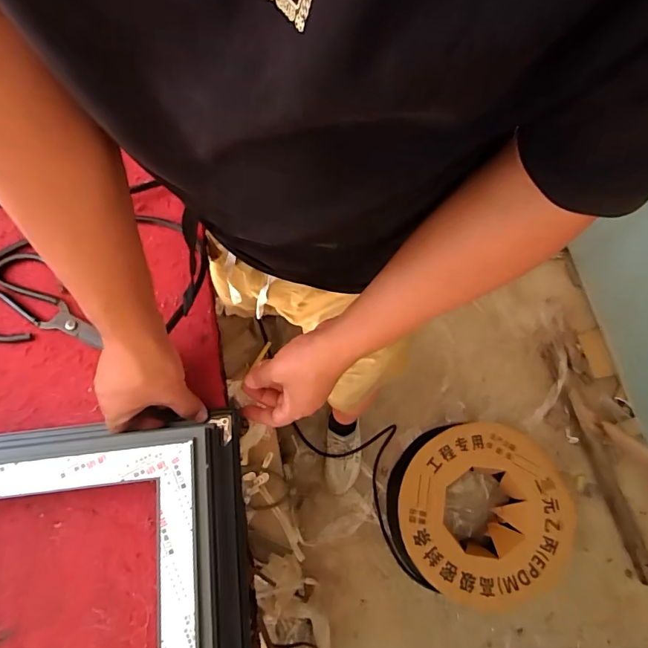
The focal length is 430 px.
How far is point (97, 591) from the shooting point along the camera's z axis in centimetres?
45.8

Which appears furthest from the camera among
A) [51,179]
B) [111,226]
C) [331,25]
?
[111,226]

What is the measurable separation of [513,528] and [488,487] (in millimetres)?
135

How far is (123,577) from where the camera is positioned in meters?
0.463

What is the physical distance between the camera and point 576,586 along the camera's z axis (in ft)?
3.854

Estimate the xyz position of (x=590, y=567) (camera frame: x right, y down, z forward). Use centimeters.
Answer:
(76.6, 70.0, 118.3)

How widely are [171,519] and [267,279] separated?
0.302 meters

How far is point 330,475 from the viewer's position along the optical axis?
4.004 ft

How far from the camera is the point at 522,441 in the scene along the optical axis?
3.849 ft

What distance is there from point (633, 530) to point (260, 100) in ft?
4.819

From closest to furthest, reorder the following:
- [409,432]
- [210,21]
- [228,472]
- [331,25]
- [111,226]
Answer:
[331,25] → [210,21] → [111,226] → [228,472] → [409,432]

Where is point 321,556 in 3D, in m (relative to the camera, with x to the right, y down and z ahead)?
(-0.006, 0.657, 1.196)

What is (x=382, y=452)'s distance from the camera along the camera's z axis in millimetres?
1274

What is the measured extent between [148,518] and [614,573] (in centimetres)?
134.5

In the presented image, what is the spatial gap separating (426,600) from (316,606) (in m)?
0.329

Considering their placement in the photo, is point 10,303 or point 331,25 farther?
point 10,303

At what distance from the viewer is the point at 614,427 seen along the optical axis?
1212mm

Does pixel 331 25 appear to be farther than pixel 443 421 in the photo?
No

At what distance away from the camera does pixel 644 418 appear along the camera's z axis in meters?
1.431

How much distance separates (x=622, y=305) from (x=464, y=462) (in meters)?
1.039

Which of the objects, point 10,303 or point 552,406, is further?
point 552,406

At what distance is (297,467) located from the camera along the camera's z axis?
128.8 centimetres

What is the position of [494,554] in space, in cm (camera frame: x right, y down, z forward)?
(45.4, 61.4, 110.9)
